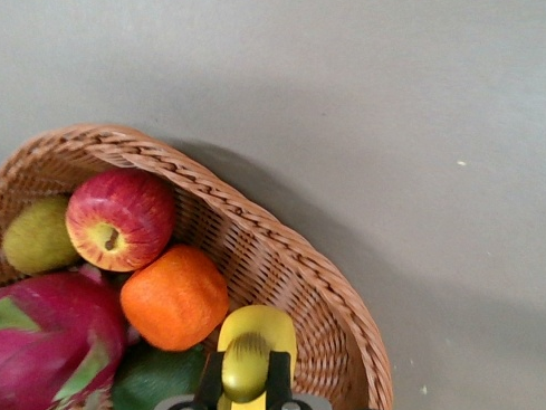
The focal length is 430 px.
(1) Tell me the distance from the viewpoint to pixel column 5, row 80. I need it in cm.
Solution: Around 36.7 cm.
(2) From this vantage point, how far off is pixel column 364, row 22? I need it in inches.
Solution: The camera is 11.2 in from pixel column 364, row 22.
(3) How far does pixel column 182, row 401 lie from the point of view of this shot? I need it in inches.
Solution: 4.9 in, roughly.
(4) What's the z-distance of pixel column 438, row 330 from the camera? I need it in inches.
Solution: Around 12.4 in.
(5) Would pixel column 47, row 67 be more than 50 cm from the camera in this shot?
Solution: Nope
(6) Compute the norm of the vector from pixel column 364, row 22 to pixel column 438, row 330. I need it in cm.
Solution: 22.3 cm
